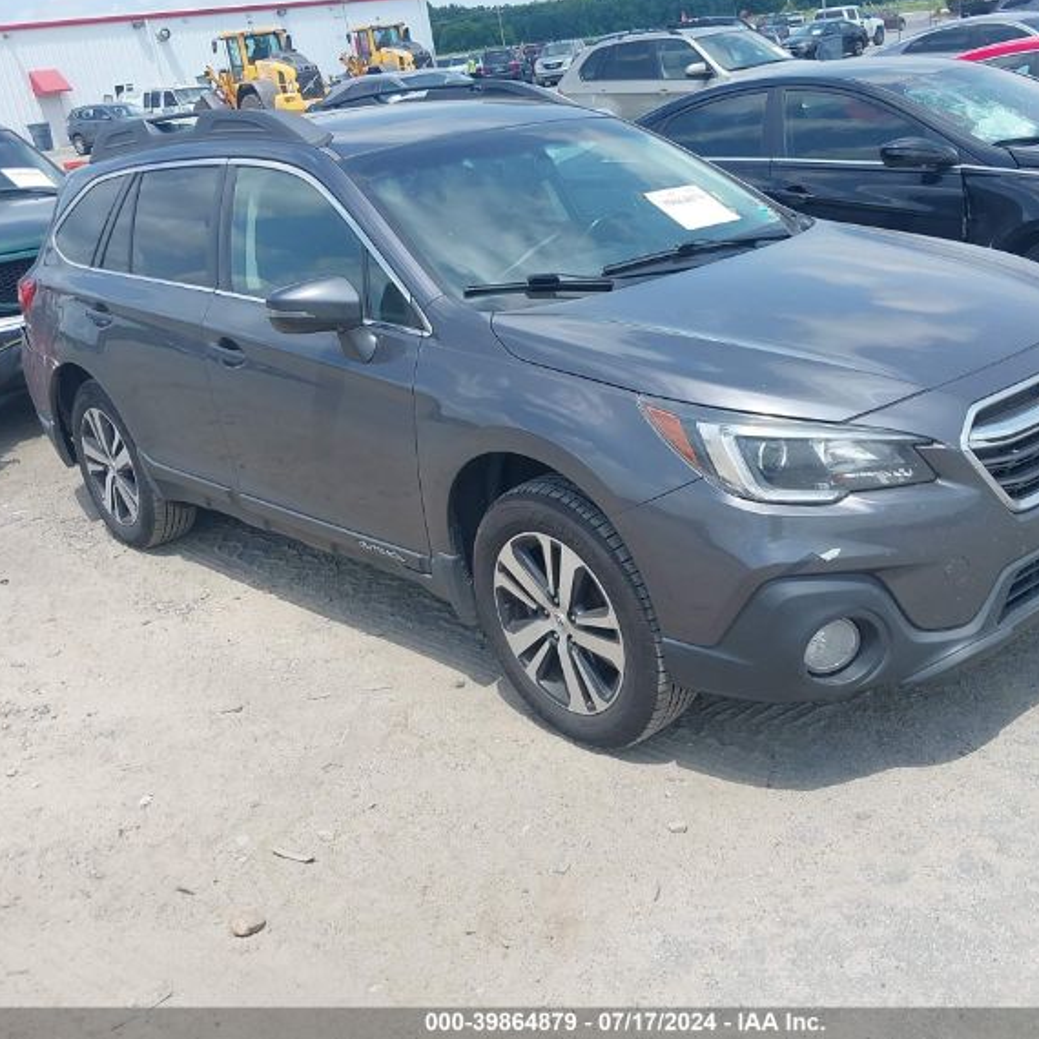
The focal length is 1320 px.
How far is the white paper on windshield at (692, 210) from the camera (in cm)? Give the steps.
Opposite edges: (644, 193), (740, 216)
Real span ≈ 35.6 cm
Span in the image = √((740 - 644)² + (216 - 193)²) = 99 px
Depth = focal length · real span / span in the image = 1320 · 35.6 / 99 = 474.7 cm
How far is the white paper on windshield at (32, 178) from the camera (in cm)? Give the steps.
Opposite edges: (2, 173), (55, 175)
Real span ≈ 38.2 cm
Span in the image = √((55 - 2)² + (175 - 173)²) = 53 px
Depth = focal length · real span / span in the image = 1320 · 38.2 / 53 = 951.4 cm
